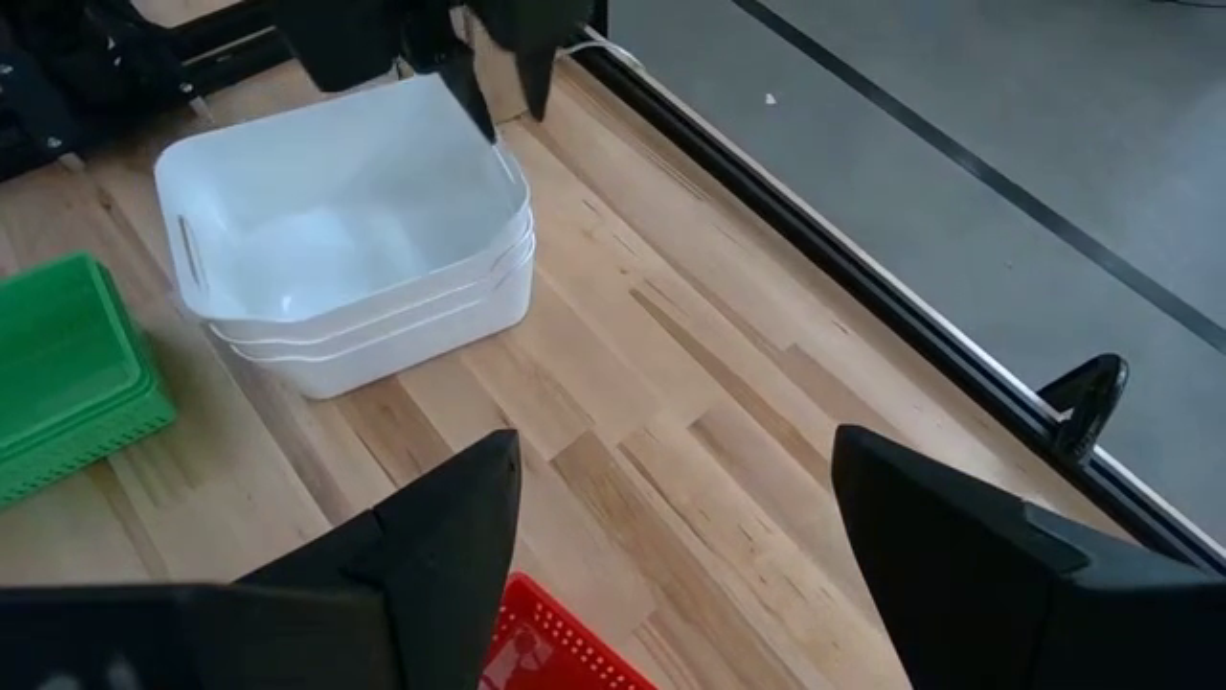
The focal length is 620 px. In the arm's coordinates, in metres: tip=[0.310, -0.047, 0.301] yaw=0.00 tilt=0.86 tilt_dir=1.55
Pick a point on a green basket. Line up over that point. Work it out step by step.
Green basket: at (83, 405)
Spot straight below the gripper: (629, 621)
Offset right in the picture ≈ -0.317 m
Offset up in the picture ≈ 0.102 m
Picture right, in the arm's axes = (cos(yaw), sin(yaw)) = (cos(0.00), sin(0.00)) = (1.000, 0.000)
Picture up, in the arm's axes = (-sin(yaw), cos(yaw)) = (0.000, 1.000)
Move = offset right * picture right + offset up * picture up = -0.317 * (1.000, 0.000) + 0.102 * (0.000, 1.000) = (-0.317, 0.102) m
Goal = tip + move = (0.310, -0.047) + (-0.317, 0.102) = (-0.007, 0.055) m
Length of the move = sqrt((-0.317)^2 + 0.102^2) = 0.333 m
Lined up before the move (within 0.02 m)? 0.333 >= 0.02, so no
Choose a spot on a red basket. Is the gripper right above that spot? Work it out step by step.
Red basket: at (546, 652)
Spot straight below the gripper: (629, 621)
Offset right in the picture ≈ -0.047 m
Offset up in the picture ≈ -0.020 m
Picture right, in the arm's axes = (cos(yaw), sin(yaw)) = (cos(0.00), sin(0.00)) = (1.000, 0.000)
Picture up, in the arm's axes = (-sin(yaw), cos(yaw)) = (0.000, 1.000)
Move = offset right * picture right + offset up * picture up = -0.047 * (1.000, 0.000) + (-0.020) * (0.000, 1.000) = (-0.047, -0.020) m
Goal = tip + move = (0.310, -0.047) + (-0.047, -0.020) = (0.263, -0.067) m
Length of the move = sqrt((-0.047)^2 + (-0.020)^2) = 0.051 m
Lined up (within 0.02 m)? 0.051 >= 0.02, so no
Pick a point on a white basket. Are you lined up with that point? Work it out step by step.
White basket: at (347, 202)
Spot straight below the gripper: (629, 621)
Offset right in the picture ≈ -0.213 m
Offset up in the picture ≈ 0.278 m
Picture right, in the arm's axes = (cos(yaw), sin(yaw)) = (cos(0.00), sin(0.00)) = (1.000, 0.000)
Picture up, in the arm's axes = (-sin(yaw), cos(yaw)) = (0.000, 1.000)
Move = offset right * picture right + offset up * picture up = -0.213 * (1.000, 0.000) + 0.278 * (0.000, 1.000) = (-0.213, 0.278) m
Goal = tip + move = (0.310, -0.047) + (-0.213, 0.278) = (0.097, 0.231) m
Length of the move = sqrt((-0.213)^2 + 0.278^2) = 0.350 m
Lined up (within 0.02 m)? 0.350 >= 0.02, so no
